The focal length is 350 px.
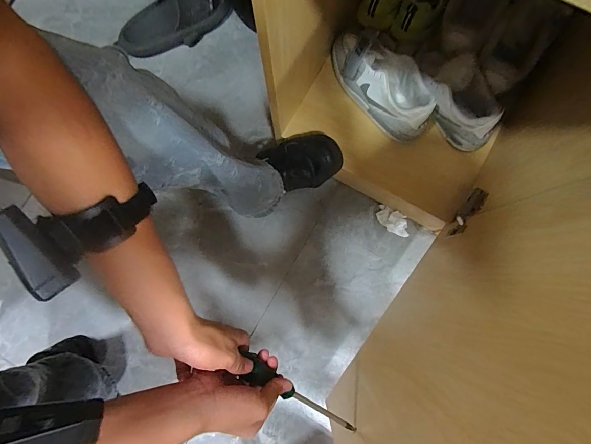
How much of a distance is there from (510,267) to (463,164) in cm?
37.6

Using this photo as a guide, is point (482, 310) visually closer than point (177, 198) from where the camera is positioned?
Yes

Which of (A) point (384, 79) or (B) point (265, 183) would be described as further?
(A) point (384, 79)

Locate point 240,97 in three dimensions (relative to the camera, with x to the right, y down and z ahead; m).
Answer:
(-0.129, -0.290, 0.811)

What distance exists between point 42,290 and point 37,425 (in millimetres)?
98

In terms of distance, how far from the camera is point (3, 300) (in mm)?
750

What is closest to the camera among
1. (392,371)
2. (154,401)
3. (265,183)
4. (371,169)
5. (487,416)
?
(487,416)

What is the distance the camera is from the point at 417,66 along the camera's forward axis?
61.3 centimetres

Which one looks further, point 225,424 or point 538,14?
point 538,14

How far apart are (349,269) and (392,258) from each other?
0.10m

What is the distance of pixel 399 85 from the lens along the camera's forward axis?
0.68m

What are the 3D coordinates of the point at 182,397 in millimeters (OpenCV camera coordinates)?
(-111, 172, 340)

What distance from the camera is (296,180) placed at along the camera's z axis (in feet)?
2.18

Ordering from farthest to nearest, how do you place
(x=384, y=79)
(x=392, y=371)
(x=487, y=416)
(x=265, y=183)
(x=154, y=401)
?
(x=384, y=79), (x=265, y=183), (x=392, y=371), (x=154, y=401), (x=487, y=416)

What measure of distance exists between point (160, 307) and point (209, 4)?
0.76 m

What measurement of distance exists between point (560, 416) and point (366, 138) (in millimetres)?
570

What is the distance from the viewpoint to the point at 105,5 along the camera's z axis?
87.5 centimetres

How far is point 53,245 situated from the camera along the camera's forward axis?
260 millimetres

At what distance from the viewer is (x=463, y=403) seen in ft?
0.96

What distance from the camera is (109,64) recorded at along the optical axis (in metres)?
0.29

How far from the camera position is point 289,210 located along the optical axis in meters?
0.77

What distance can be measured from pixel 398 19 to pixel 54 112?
25.64 inches

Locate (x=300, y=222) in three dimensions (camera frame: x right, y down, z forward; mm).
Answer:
(11, 1, 769)
